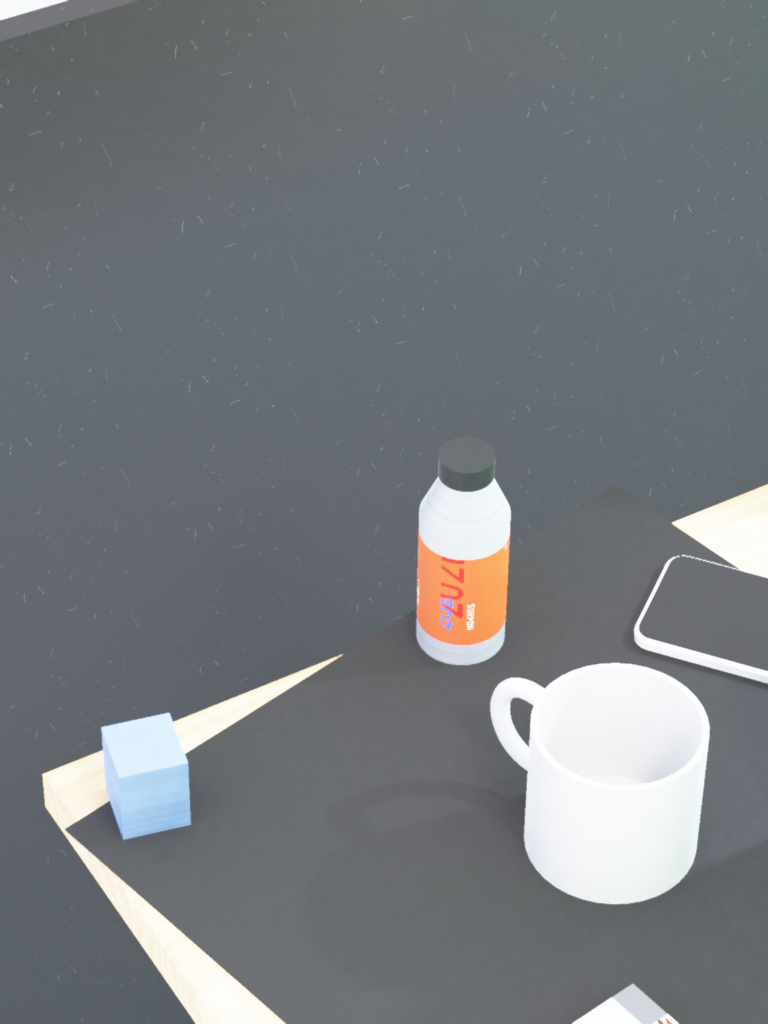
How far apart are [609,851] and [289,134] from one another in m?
0.543

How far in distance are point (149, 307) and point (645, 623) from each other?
38.9 cm

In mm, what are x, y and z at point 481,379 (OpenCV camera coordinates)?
(66, -89, 2078)

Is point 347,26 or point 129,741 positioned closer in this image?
point 129,741

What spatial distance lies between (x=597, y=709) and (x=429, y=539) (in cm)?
13.3

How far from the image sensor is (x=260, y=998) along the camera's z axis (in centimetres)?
150.4

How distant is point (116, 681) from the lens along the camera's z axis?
81.24 inches

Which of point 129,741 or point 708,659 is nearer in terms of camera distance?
point 129,741

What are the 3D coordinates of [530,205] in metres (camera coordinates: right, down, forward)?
(0.095, -0.200, 2.004)

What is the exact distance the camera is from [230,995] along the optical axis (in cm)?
150.7

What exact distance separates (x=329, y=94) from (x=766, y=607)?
1.373 ft

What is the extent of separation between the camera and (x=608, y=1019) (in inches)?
58.00

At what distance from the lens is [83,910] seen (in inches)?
86.07

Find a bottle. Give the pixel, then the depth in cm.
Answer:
[463, 556], 163.0 cm

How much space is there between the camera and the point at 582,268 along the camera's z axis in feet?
6.777

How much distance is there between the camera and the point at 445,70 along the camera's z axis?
6.216 ft

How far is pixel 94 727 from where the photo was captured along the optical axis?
6.820 feet

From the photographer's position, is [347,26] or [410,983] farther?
[347,26]
